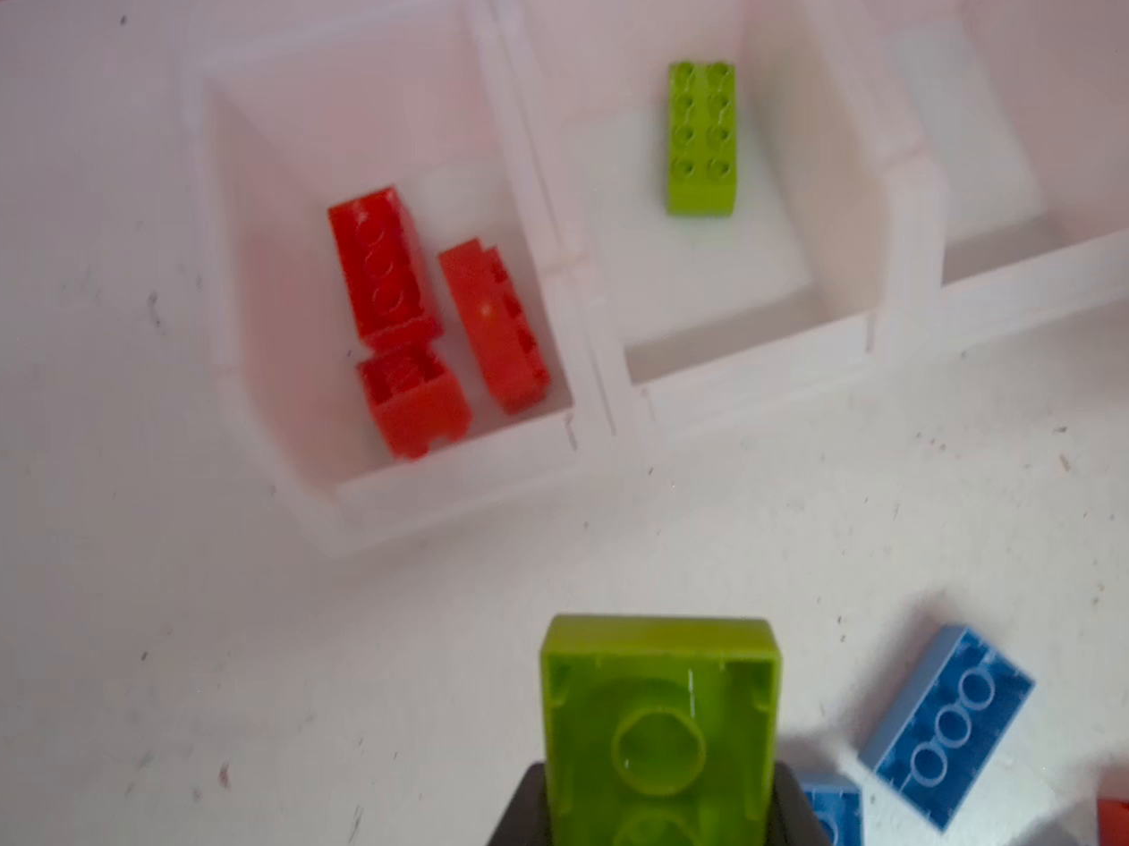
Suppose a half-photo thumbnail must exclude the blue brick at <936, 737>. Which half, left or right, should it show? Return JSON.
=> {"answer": "left"}
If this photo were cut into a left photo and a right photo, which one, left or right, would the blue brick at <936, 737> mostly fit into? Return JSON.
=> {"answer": "right"}
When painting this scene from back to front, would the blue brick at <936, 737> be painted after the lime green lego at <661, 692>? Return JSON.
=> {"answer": "no"}
